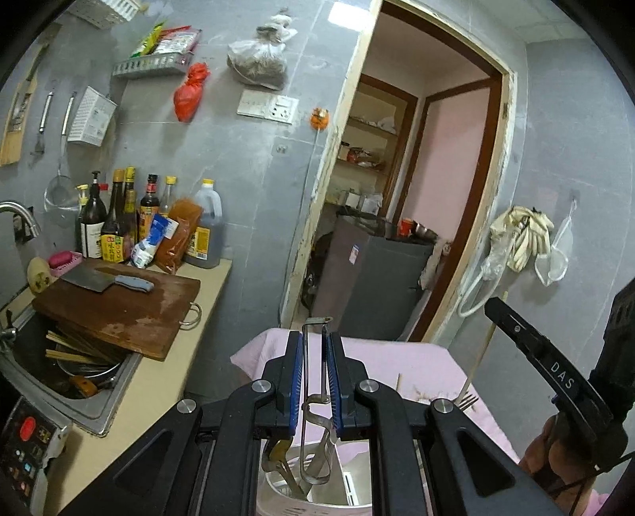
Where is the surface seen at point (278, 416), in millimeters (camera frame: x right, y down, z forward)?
(-12, 46, 71)

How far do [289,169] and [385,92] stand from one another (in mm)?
1694

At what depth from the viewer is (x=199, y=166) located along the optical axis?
629mm

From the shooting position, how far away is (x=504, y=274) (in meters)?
0.818

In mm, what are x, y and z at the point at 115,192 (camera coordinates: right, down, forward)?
(-515, -218, 452)

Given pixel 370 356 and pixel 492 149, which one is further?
pixel 492 149

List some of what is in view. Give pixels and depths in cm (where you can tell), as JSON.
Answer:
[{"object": "cleaver", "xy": [105, 281], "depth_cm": 40.6}, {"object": "sink", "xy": [76, 381]}, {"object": "yellowish handle", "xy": [278, 451], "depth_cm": 14.0}, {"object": "metal peeler", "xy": [313, 398]}, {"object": "white basket", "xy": [318, 504]}, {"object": "cutting board", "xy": [119, 310], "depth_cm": 35.6}]

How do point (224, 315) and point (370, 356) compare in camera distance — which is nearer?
point (370, 356)

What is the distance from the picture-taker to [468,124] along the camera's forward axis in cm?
108.9

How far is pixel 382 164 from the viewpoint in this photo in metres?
1.953

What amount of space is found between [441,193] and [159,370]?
1.667 m

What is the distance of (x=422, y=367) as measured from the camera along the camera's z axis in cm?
51.3

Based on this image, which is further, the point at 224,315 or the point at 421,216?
the point at 421,216

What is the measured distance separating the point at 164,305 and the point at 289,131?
57.4 cm

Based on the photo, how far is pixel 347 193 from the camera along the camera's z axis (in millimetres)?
1954

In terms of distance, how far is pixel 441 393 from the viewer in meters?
0.442

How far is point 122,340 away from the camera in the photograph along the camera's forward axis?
0.997 ft

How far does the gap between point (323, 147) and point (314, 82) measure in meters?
0.222
